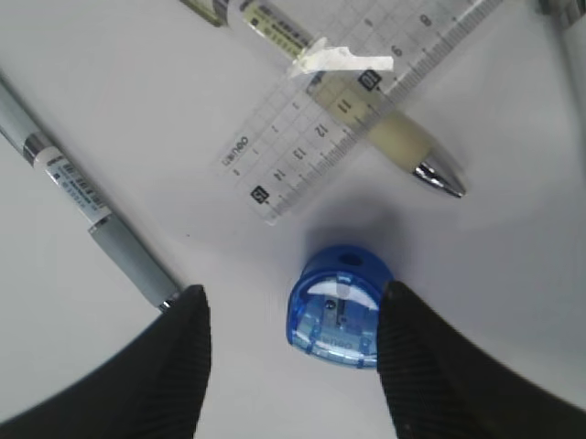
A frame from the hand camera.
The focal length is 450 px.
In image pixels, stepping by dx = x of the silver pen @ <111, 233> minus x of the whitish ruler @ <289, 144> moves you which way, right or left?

left

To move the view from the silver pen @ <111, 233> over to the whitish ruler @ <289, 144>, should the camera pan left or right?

right

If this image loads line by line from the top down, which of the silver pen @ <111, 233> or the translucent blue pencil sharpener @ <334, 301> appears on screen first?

the silver pen

